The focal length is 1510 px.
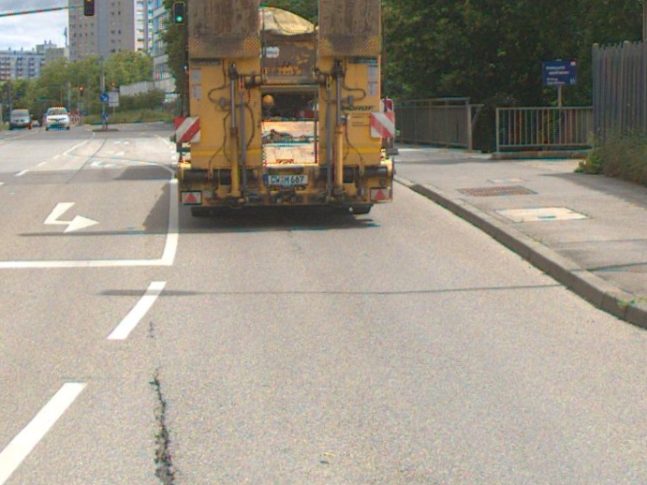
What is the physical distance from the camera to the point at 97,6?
230 feet

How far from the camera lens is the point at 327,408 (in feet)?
25.0

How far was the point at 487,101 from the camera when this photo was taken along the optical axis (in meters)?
40.5

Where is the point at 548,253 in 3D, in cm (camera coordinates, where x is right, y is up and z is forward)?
(203, -9, 1372)

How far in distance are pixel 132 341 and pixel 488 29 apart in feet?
102

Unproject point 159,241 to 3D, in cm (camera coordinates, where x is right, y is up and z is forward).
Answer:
(-179, 2, 1662)

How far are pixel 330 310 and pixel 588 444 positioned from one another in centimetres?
437

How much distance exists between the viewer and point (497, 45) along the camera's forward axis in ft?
136

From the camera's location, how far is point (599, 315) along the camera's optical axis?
10.6 meters

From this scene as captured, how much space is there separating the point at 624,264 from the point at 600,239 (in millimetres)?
2068

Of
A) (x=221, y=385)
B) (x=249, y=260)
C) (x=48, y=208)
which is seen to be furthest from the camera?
(x=48, y=208)

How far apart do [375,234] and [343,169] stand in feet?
2.80

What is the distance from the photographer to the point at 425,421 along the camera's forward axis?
7.33 m

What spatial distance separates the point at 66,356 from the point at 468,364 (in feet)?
7.80

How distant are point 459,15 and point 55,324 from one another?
31.6 metres

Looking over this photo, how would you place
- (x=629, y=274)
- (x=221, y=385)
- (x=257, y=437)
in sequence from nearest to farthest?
1. (x=257, y=437)
2. (x=221, y=385)
3. (x=629, y=274)

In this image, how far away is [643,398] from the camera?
7.93 m

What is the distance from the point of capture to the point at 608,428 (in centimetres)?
723

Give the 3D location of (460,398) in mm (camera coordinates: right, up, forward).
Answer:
(711, -769, 7945)

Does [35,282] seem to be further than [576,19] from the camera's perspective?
No

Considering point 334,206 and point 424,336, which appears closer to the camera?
point 424,336

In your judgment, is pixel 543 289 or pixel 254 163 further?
pixel 254 163

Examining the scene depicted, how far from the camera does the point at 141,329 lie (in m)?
10.3
